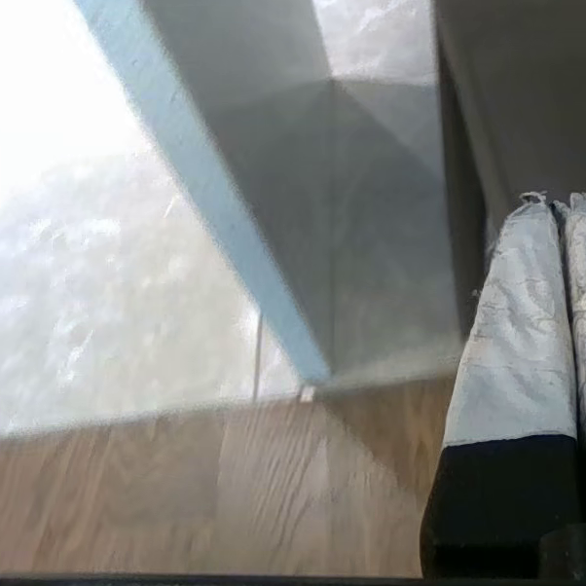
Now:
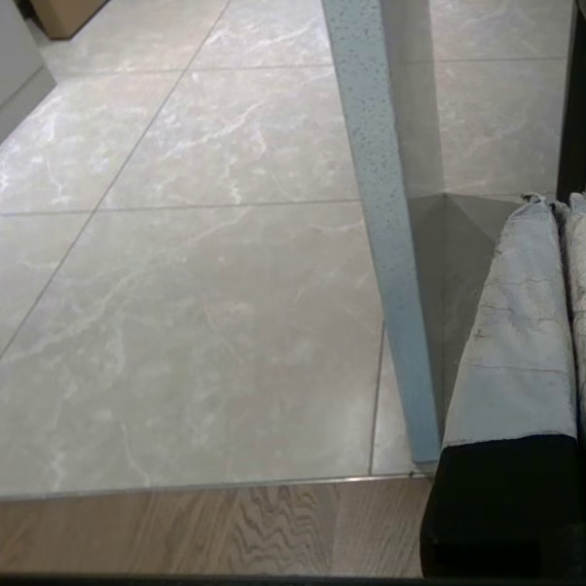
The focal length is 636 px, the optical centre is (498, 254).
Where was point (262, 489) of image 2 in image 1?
[138, 424]
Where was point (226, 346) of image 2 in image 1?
[89, 270]
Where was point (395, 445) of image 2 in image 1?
[280, 365]
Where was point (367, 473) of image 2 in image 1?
[252, 397]
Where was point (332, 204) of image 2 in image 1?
hidden
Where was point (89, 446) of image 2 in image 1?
out of view
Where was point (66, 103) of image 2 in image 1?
out of view
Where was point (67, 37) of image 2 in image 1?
out of view
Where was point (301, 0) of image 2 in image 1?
out of view
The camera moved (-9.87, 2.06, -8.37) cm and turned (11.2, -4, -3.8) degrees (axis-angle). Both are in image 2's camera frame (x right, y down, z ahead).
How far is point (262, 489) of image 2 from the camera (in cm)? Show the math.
In image 1: (138, 424)
Lens distortion: small
With the camera's turn undone = (138, 424) rotated by (-11.2, 4, 3.8) degrees = (157, 532)
Disparity in x = 157 − 262 = -105 px
Pixels from centre = 157 − 498 = -341 px
Depth = (focal length × move right − pixels from centre × move ahead) / disparity = (636 × (-9.87) − (-341) × (-8.37)) / (-105) = (-6277.32 − 2854.17) / (-105) = -9131.49 / (-105) = 87.0 cm
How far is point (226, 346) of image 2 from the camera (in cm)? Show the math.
In image 1: (89, 270)
Lens distortion: small
With the camera's turn undone = (89, 270) rotated by (-11.2, 4, 3.8) degrees = (138, 368)
Disparity in x = 138 − 226 = -88 px
Pixels from centre = 138 − 498 = -360 px
Depth = (focal length × move right − pixels from centre × move ahead) / disparity = (636 × (-9.87) − (-360) × (-8.37)) / (-88) = (-6277.32 − 3013.2) / (-88) = -9290.52 / (-88) = 105.6 cm
